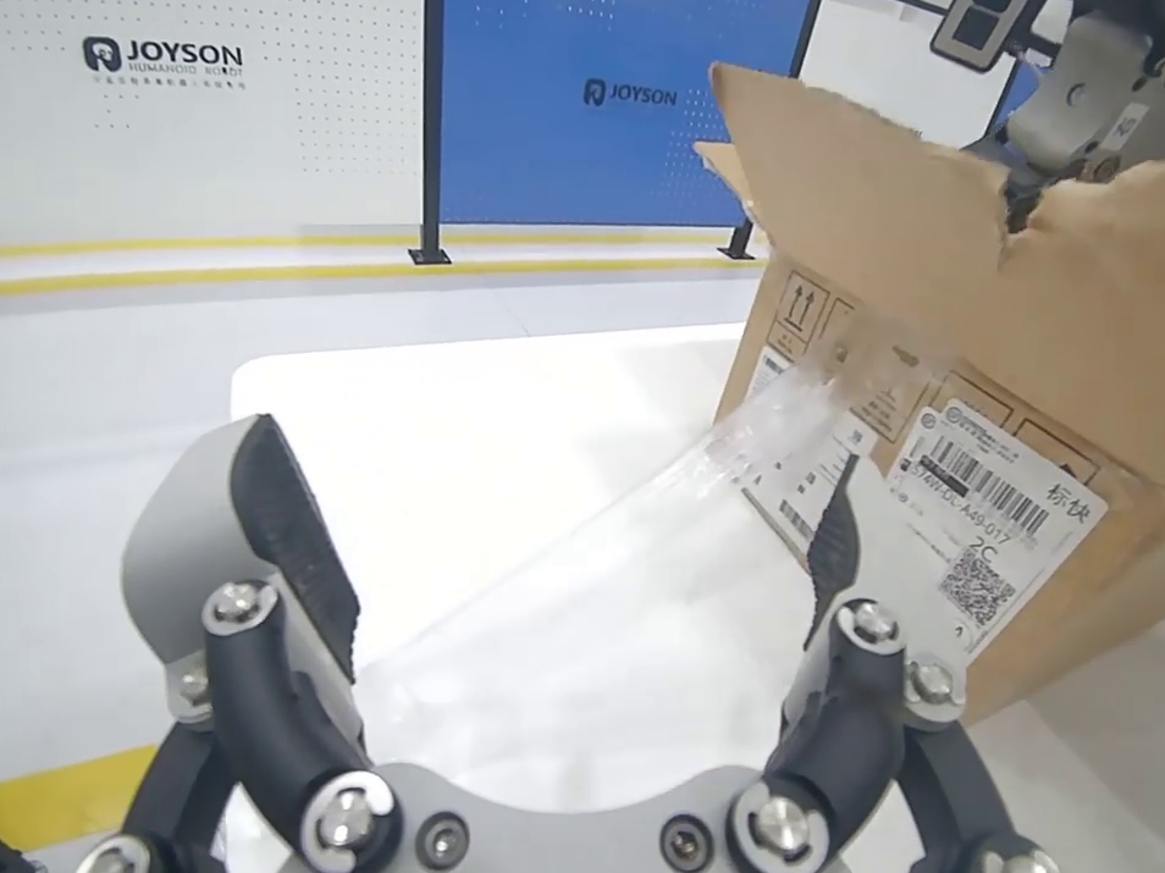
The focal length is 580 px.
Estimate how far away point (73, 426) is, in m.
1.260
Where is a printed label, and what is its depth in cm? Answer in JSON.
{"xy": [995, 515], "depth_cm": 24.8}
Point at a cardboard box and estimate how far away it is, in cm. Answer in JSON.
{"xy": [1099, 386], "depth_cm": 19.8}
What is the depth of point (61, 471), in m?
1.156
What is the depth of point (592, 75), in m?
2.040
